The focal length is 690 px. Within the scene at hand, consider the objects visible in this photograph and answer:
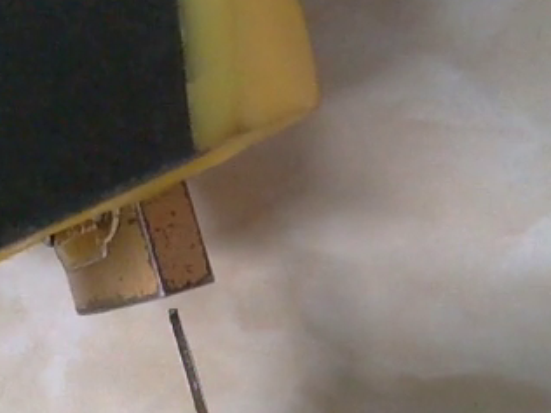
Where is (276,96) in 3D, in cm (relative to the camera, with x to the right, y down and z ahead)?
(0.0, -1.2, 7.8)

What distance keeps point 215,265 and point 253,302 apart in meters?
0.011

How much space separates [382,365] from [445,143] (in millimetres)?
35

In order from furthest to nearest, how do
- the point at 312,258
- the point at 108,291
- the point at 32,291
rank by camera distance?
the point at 32,291, the point at 312,258, the point at 108,291

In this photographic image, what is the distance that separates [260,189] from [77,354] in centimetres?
4.9

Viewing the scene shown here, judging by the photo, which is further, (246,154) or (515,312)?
(246,154)

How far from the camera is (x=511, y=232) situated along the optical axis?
0.321 ft

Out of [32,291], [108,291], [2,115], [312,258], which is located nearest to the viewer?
[2,115]

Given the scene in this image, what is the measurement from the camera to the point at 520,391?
3.58 inches

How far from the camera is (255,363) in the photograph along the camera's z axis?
0.111m

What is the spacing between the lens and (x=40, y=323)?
5.40 inches

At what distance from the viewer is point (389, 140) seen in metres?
0.111

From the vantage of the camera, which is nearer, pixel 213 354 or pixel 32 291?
pixel 213 354

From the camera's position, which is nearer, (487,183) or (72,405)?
(487,183)

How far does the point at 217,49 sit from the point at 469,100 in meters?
0.055

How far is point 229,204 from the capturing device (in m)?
0.123

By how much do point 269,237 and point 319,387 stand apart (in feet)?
0.088

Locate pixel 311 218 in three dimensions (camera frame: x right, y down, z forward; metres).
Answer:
(0.006, 0.002, 0.114)

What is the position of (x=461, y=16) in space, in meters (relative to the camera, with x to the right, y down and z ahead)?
(0.029, -0.030, 0.112)

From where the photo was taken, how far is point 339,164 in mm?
115

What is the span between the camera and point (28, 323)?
0.456ft

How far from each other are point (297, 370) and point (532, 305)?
1.41 inches

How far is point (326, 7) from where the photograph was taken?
0.126 metres
